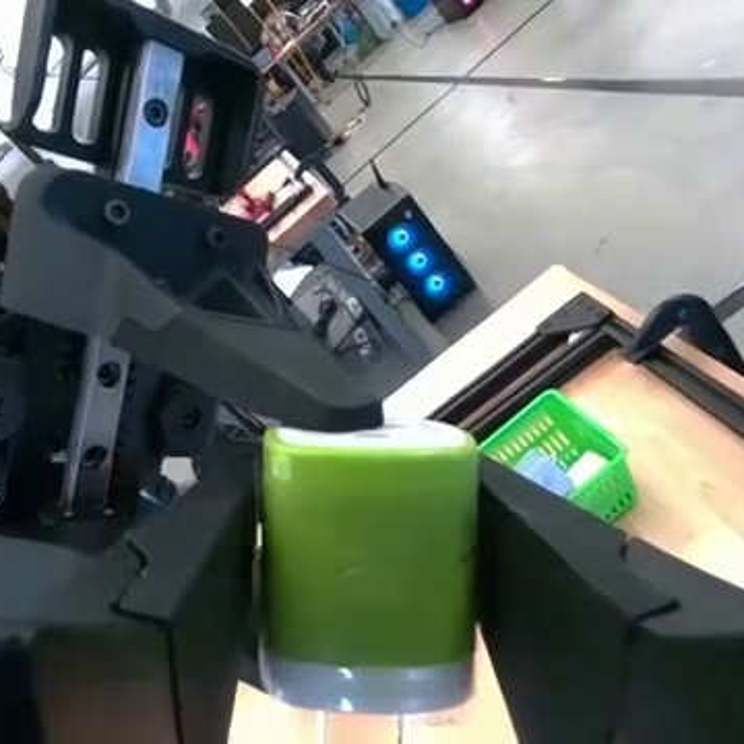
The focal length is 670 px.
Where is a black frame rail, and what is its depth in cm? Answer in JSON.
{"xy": [583, 333], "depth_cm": 64.8}
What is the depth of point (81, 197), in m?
0.133
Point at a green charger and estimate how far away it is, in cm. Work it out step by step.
Pixel: (368, 643)
Endpoints: (264, 566), (475, 569)
Size in the image = sqrt((475 - 264)**2 + (569 - 566)**2) = 211 px
Physical size ~ 2.8 cm
Distance = focal length * physical size / size in the image = 670 * 2.8 / 211 = 8.9 cm
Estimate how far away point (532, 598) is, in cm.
7.8
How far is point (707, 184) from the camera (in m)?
2.104
